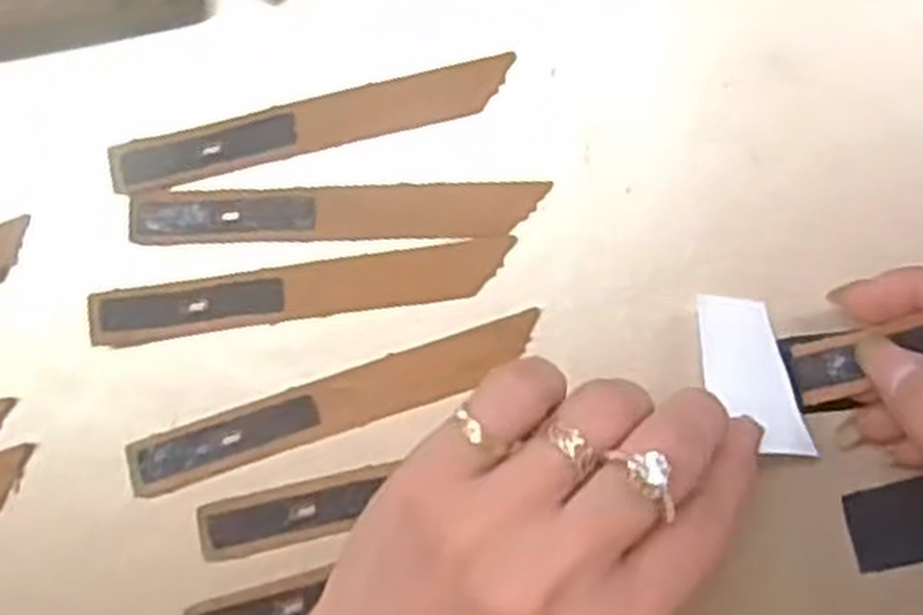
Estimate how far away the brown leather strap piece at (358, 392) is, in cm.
30.7
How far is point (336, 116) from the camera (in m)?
0.316
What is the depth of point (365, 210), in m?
0.312
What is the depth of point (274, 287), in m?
0.309
